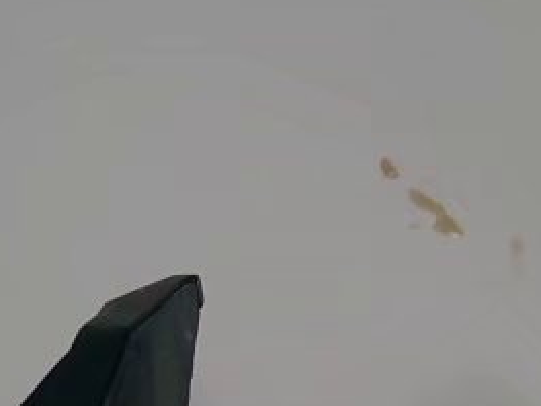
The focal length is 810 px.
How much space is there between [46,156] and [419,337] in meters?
0.121

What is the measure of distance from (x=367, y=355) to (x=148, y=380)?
0.366ft

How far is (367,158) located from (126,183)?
74 millimetres

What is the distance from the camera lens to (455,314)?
0.709 feet

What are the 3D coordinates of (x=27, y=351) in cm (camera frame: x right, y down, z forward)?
(-5.8, 3.6, 20.1)

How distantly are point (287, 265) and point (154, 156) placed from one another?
0.056 meters

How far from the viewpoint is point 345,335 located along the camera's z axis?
210 millimetres

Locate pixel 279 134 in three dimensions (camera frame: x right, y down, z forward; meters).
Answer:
(0.004, -0.022, 0.262)

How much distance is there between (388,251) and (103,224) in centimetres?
8.0

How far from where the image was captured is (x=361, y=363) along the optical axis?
0.204 meters

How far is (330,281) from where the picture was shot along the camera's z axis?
0.222m

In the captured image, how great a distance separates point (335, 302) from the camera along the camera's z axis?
0.713 feet

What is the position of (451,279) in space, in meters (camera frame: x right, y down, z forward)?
(0.052, 0.022, 0.225)

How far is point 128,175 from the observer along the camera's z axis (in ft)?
0.805

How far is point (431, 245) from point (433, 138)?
0.155ft

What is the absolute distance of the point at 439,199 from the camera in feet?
0.809

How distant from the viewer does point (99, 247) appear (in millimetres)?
226

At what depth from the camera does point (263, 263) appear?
22.5 centimetres
